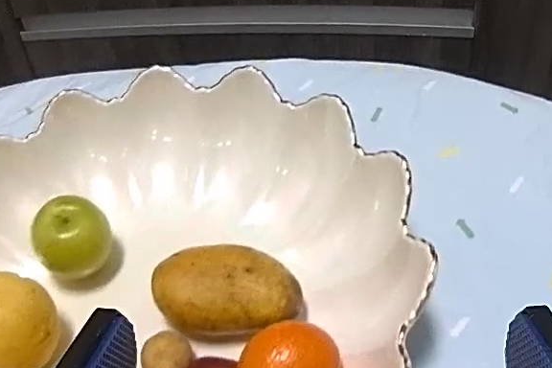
To pass between the mango and the lemon without going around either, which side of the mango should the fingers skim past, left or right? -> left
Does moving the lemon to the image centre require increasing its x-coordinate? -> yes
After rotating the image 180 degrees, is the green apple on the right or left of the mango? -> right
If the green apple gets towed away from the middle of the image, which side goes first, right or left? -> left
Sorting by position in the frame with the lowest in the image listed first, which of the green apple or the lemon comes first? -> the lemon
